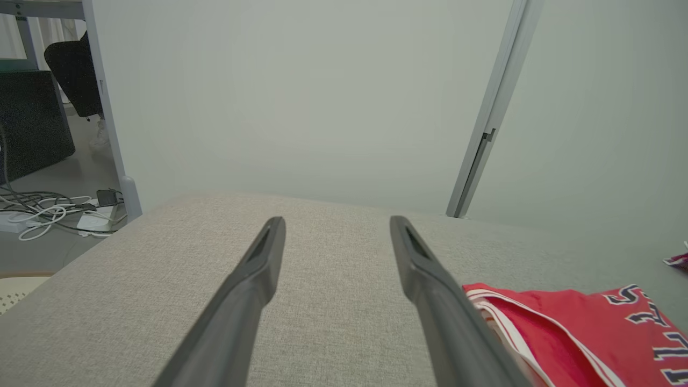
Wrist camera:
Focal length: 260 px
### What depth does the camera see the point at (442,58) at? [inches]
Around 24.1in.

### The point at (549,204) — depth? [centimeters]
Around 76.1cm.

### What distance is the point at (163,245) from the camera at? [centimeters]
Around 32.7cm.

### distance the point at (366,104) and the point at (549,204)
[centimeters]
Around 60.9cm.

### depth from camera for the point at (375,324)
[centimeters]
Around 24.5cm.

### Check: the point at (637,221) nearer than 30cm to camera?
No.

